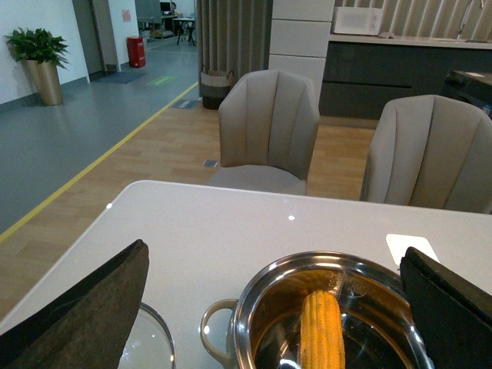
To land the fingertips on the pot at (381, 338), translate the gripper 16.4 cm to the right, 28.8 cm down and 16.2 cm forward.
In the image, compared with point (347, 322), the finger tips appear higher.
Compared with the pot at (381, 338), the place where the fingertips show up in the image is higher.
